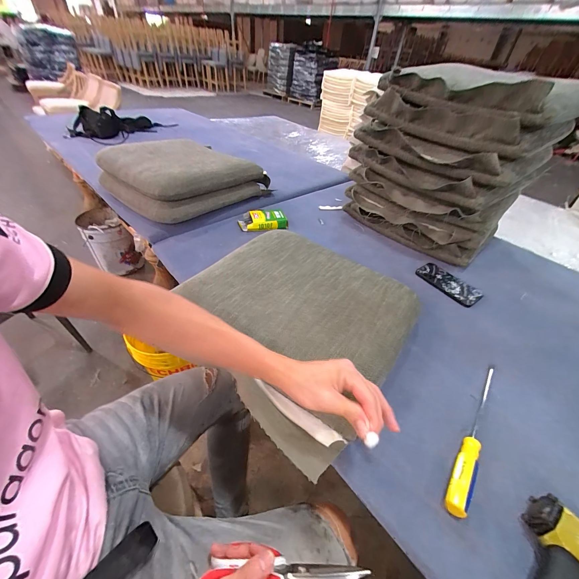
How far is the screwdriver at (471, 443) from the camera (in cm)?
43.6
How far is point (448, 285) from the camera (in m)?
0.718
